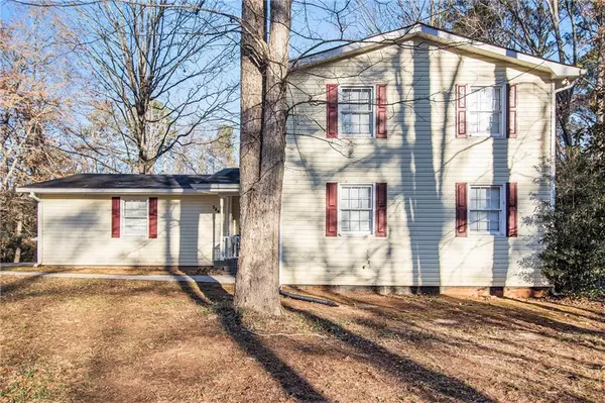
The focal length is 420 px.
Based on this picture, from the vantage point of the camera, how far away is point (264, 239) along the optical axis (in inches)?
254

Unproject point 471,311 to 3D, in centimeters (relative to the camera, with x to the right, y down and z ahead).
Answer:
(347, 225, 855)

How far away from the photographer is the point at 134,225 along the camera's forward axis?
13203 mm

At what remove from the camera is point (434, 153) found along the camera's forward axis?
10367 mm

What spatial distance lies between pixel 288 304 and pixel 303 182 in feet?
10.9

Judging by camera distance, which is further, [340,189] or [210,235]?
[210,235]

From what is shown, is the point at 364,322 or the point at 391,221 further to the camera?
the point at 391,221

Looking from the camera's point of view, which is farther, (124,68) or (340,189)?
(124,68)

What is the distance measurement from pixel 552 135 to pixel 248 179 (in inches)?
316

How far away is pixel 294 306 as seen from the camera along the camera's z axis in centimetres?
803

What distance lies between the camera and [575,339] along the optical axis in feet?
20.7

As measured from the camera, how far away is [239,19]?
243 inches

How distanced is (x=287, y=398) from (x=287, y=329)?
86.1 inches

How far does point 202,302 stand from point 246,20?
16.6ft

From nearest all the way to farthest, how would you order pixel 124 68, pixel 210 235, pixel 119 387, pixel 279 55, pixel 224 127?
pixel 119 387 → pixel 279 55 → pixel 224 127 → pixel 210 235 → pixel 124 68

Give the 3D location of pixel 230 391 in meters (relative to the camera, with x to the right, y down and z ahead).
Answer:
(-0.66, 1.74, 3.82)

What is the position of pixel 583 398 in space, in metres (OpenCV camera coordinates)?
(2.61, 1.83, 3.87)

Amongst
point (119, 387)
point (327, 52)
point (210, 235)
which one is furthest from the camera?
point (210, 235)

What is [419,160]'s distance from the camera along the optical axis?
10391mm

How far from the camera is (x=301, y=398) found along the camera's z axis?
3.66 metres

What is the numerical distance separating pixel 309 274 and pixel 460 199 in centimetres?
416

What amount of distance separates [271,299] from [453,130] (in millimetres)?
6603

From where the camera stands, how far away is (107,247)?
13094 mm
